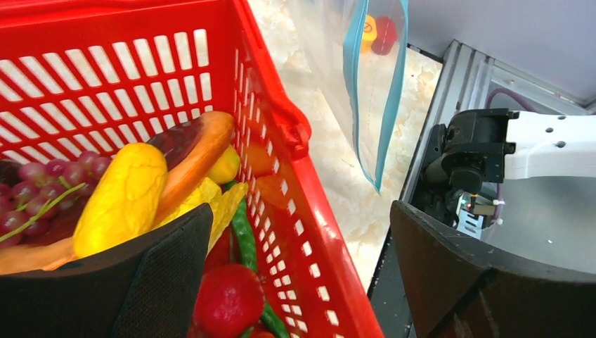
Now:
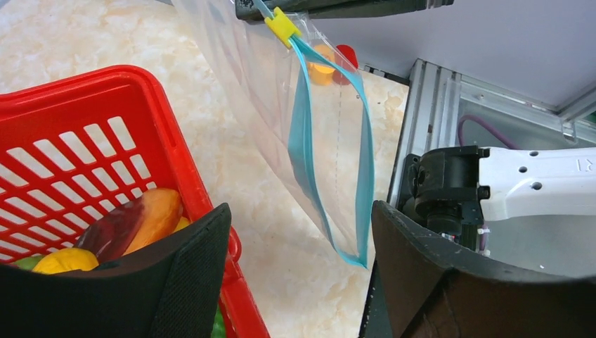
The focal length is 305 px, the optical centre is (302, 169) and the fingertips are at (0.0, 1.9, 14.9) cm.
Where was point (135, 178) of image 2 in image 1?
[198, 98]
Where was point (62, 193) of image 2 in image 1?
[141, 98]
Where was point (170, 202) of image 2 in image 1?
[226, 123]
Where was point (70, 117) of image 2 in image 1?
[166, 20]
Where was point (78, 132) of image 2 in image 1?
[169, 37]
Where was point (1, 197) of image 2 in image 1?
[95, 90]
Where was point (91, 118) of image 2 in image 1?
[182, 26]
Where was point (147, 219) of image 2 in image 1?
[206, 134]
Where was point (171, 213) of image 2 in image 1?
[227, 132]
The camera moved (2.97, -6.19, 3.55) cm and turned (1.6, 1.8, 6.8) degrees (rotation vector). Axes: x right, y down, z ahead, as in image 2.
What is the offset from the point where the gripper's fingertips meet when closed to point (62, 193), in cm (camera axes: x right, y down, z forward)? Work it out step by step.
Match in image 1: (141, 98)
Lens distortion: small
With the camera's turn undone = (141, 98) rotated by (-1.6, -1.8, -6.8) degrees = (123, 126)
Disparity in y = 126 − 193 = -67 px
Pixels from centre = 126 − 169 = -43 px
Depth = (focal length × move down − pixels from centre × move ahead) / disparity = (305 × (-6.19) − (-43) × 3.55) / (-67) = (-1887.95 − (-152.65)) / (-67) = -1735.3 / (-67) = 25.9 cm
Right of the camera ≈ -20.7 cm
Down from the camera ≈ 2.1 cm
Offset = (right, down, depth) − fingertips = (-20.7, 2.1, 25.9) − (0.0, 1.9, 14.9) = (-20.7, 0.2, 11.0) cm
Between the fingers? no
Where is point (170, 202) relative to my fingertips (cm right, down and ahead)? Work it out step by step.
Match in image 1: (226, 123)
Lens distortion: small
With the camera's turn undone = (226, 123) rotated by (-1.6, -1.8, -6.8) degrees = (212, 141)
Disparity in y = 141 − 202 = -61 px
Pixels from centre = 141 − 169 = -28 px
Depth = (focal length × move down − pixels from centre × move ahead) / disparity = (305 × (-6.19) − (-28) × 3.55) / (-61) = (-1887.95 − (-99.4)) / (-61) = -1788.55 / (-61) = 29.3 cm
Right of the camera = (x − centre x) × depth / focal length = (170 − 302) × 29.3 / 305 = -12.7 cm
Down from the camera = (y − centre y) × depth / focal length = (202 − 169) × 29.3 / 305 = 3.2 cm
Offset = (right, down, depth) − fingertips = (-12.7, 3.2, 29.3) − (0.0, 1.9, 14.9) = (-12.7, 1.3, 14.4) cm
Between the fingers? no
